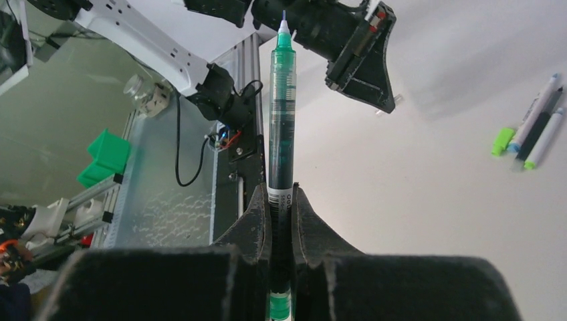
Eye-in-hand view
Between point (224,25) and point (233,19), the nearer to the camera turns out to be point (233,19).
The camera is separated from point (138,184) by 78.2 centimetres.
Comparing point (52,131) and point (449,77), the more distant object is point (52,131).
